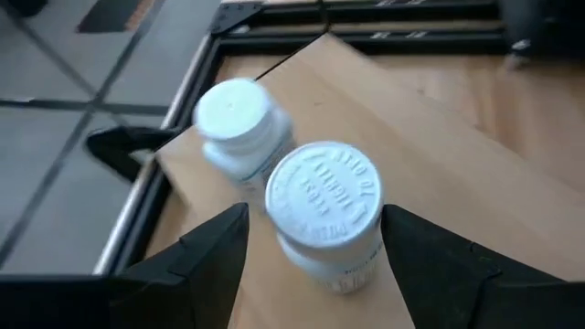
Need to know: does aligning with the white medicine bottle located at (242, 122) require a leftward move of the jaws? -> Yes
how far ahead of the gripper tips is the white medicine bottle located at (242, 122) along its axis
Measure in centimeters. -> Something like 4.5 cm.
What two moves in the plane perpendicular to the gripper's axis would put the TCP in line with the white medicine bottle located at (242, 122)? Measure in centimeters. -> You'd move 3.5 cm to the left and 2.6 cm up.
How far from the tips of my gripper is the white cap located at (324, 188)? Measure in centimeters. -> Approximately 1.3 cm.
